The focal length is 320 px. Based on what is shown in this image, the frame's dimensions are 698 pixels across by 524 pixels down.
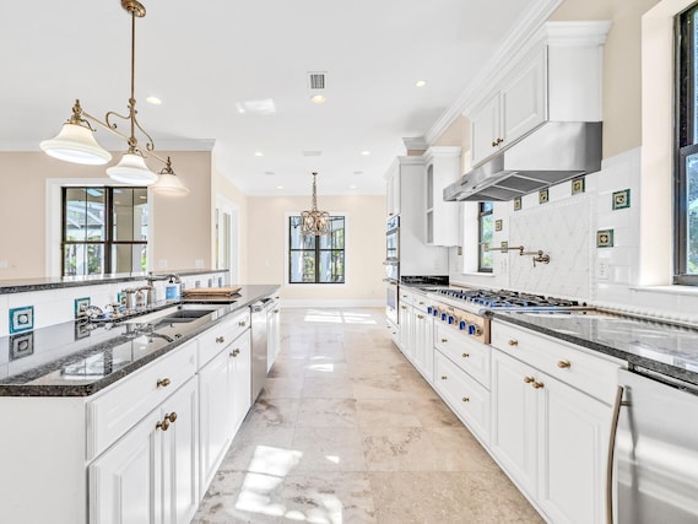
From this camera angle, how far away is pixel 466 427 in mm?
2302

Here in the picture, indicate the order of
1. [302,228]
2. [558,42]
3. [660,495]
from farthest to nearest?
[302,228], [558,42], [660,495]

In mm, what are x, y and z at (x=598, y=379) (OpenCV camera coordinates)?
(866, 412, 1165)

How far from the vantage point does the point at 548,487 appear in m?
1.41

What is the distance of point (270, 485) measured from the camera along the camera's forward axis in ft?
5.61

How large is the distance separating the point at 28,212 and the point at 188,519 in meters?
5.61

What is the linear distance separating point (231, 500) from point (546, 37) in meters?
3.01

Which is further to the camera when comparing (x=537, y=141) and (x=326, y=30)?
(x=326, y=30)

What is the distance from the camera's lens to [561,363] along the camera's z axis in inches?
51.9

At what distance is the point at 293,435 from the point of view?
7.18 ft

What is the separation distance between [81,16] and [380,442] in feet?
12.0

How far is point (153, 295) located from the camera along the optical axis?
208 cm

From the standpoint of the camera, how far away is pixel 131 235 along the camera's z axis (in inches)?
192

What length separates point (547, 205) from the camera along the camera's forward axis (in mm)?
2329

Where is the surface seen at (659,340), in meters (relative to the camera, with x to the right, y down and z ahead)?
(1.09, 0.28, 1.19)

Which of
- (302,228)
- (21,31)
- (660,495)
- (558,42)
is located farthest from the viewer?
(302,228)

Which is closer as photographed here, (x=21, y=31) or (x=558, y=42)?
(x=558, y=42)

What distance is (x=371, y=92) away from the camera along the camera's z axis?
130 inches

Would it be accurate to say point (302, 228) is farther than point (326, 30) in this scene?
Yes

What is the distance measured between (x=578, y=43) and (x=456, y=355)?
2024 millimetres

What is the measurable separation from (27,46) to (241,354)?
10.2 ft

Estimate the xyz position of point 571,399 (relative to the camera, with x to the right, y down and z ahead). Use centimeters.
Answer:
(86, 53, 129)

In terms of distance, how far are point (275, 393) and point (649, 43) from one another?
3343mm
